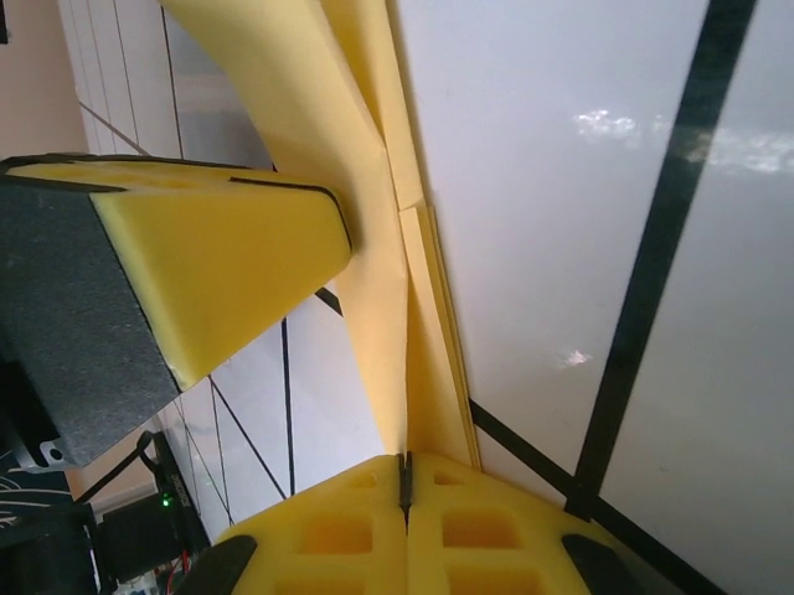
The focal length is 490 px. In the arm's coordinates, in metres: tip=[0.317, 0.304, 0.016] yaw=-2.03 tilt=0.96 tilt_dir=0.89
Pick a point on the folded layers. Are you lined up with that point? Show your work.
Folded layers: pixel (387, 311)
Going straight down, the gripper lands at: (434, 470)
Offset right in the picture ≈ -0.008 m
Offset up in the picture ≈ 0.032 m
Picture right, in the arm's axes = (cos(yaw), sin(yaw)) = (cos(-2.03), sin(-2.03)) = (-0.443, -0.896)
Picture up, in the arm's axes = (-sin(yaw), cos(yaw)) = (0.896, -0.443)
Move = offset right × picture right + offset up × picture up = -0.008 × (-0.443, -0.896) + 0.032 × (0.896, -0.443) = (0.032, -0.007) m
New position = tip + move = (0.317, 0.304) + (0.032, -0.007) = (0.349, 0.297) m
Length of the move = √(0.032² + (-0.007)²) = 0.033 m
Lined up (within 0.02 m)? 0.033 ≥ 0.02, so no
